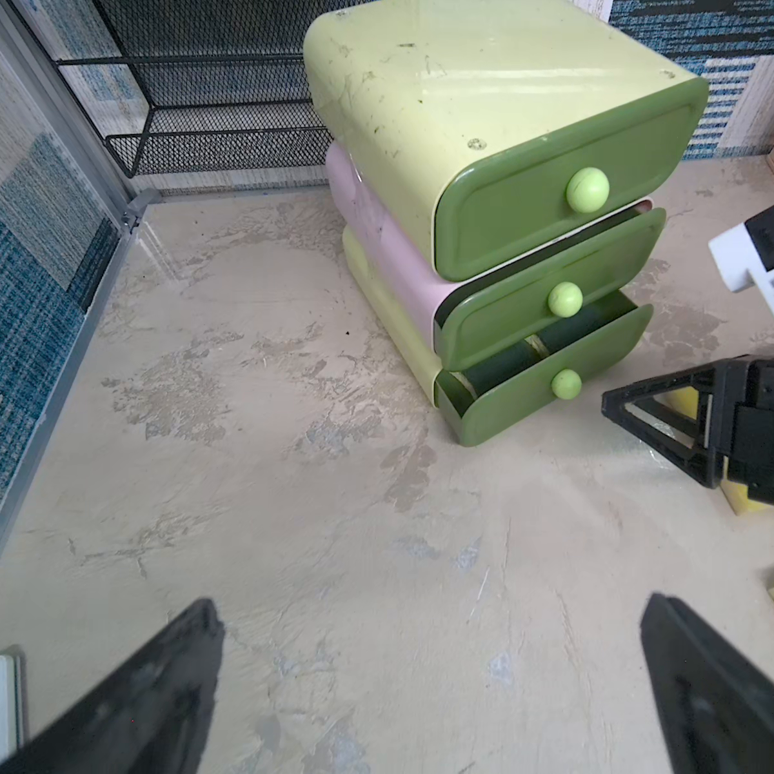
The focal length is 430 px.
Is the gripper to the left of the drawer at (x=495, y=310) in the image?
yes
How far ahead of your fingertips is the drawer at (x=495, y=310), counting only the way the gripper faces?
21.5 centimeters
